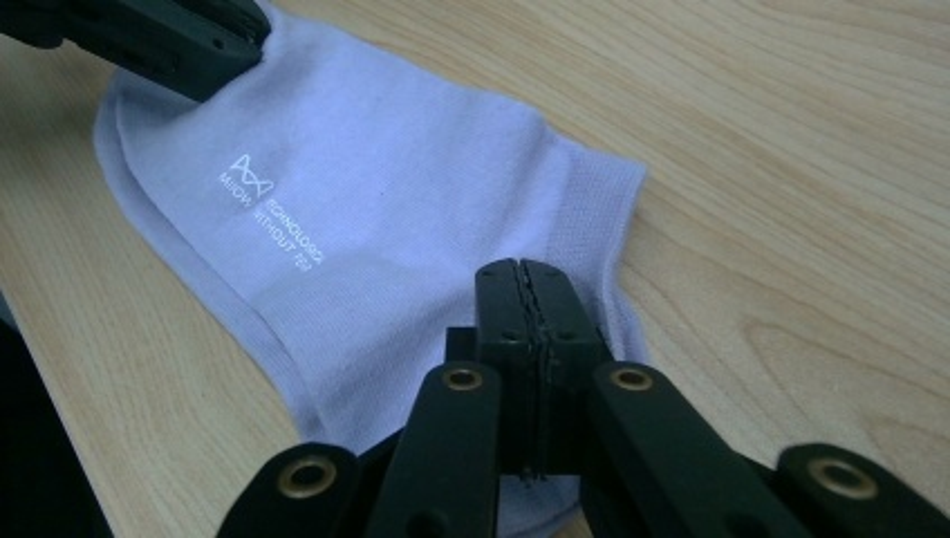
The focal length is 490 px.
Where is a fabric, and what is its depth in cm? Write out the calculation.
Location: (326, 193)
Edge pixels: (176, 273), (574, 143)
Span in the image = √((574 − 176)² + (273 − 143)²) = 419 px
Real span ≈ 11.1 cm
Distance = focal length × real span / span in the image = 490 × 11.1 / 419 = 13.0 cm
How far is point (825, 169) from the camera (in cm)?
12.4
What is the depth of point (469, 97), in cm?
12.1
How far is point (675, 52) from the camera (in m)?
0.147
